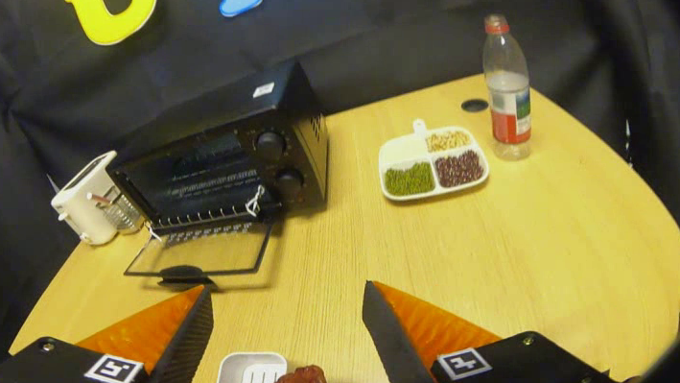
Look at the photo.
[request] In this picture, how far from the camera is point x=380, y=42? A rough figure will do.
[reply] I'd say 570 mm.
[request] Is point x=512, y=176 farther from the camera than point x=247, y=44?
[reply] Nope.
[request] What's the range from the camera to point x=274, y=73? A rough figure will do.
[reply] Its depth is about 486 mm.
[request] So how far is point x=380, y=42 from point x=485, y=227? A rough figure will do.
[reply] That's roughly 470 mm.
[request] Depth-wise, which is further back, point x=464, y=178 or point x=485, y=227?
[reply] Point x=464, y=178 is the farther one.
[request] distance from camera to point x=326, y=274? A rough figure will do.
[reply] Close to 345 mm.
